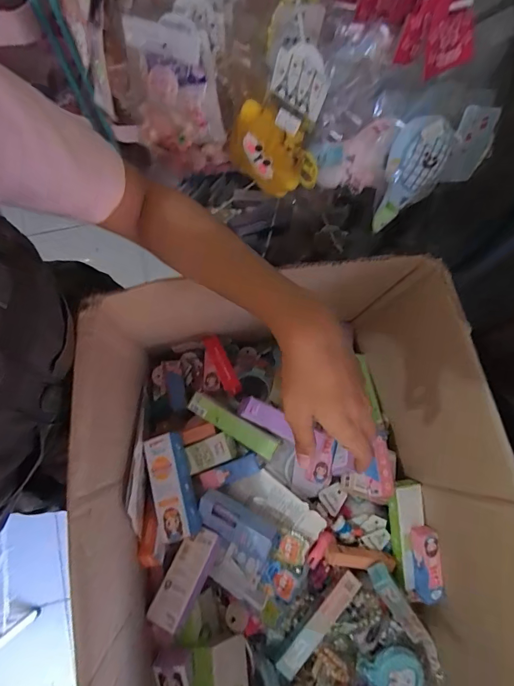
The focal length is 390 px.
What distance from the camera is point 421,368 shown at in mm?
452

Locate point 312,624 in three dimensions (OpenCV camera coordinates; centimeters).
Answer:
(6.6, 33.4, 46.3)

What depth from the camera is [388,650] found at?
50.5cm

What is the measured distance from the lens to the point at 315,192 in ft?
1.892

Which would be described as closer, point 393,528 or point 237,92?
point 237,92

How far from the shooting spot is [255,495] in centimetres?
51.0

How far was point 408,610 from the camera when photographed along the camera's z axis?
0.489m

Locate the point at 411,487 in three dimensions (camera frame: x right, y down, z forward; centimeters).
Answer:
(19.6, 18.3, 49.5)

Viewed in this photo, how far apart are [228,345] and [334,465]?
239mm

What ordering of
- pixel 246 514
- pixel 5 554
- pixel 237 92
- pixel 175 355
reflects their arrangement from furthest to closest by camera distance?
pixel 5 554, pixel 175 355, pixel 246 514, pixel 237 92

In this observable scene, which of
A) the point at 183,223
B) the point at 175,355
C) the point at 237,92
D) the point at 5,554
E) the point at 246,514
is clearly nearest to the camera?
the point at 183,223

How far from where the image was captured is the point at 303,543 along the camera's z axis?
1.563 ft

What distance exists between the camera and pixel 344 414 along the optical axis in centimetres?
25.8

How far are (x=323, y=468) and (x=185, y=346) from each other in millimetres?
263

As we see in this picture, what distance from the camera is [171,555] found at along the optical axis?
48.2 centimetres

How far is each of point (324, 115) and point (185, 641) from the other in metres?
0.562

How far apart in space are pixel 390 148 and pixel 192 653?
1.828 ft

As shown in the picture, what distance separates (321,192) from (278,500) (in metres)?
0.436

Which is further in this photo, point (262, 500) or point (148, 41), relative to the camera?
point (262, 500)

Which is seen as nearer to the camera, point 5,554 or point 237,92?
point 237,92

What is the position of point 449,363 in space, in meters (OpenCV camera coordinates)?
(0.202, 0.021, 0.408)

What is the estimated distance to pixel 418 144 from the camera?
1.072 feet

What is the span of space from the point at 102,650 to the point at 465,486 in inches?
14.85
